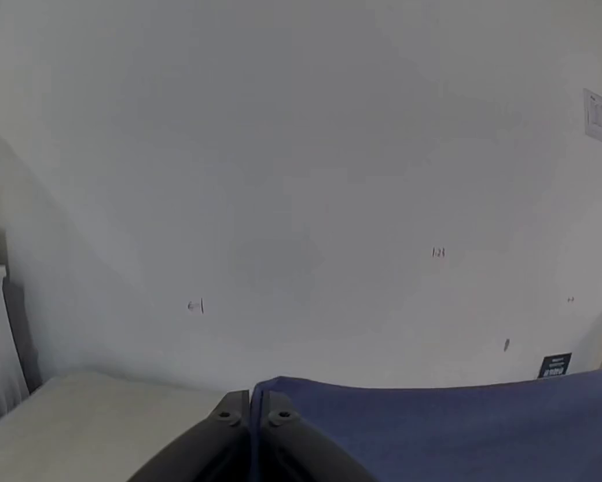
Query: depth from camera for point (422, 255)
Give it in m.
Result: 0.849 m
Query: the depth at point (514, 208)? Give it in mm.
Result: 840 mm
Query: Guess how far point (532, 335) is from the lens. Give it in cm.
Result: 93.1 cm
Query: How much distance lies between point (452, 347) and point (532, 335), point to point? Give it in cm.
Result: 33.6 cm
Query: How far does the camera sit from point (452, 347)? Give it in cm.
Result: 91.1 cm
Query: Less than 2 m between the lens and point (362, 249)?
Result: yes
